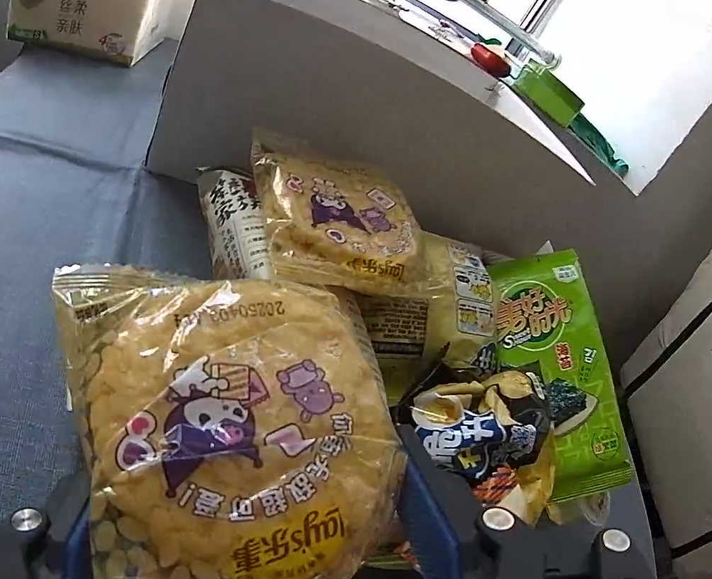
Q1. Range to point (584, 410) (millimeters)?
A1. 211

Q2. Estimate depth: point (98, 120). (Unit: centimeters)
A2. 23.5

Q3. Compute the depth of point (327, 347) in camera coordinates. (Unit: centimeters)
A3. 11.0

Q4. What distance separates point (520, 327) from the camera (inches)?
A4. 9.4

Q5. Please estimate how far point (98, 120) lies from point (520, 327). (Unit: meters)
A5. 0.291

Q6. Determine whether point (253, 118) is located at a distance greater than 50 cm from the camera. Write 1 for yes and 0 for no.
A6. 0

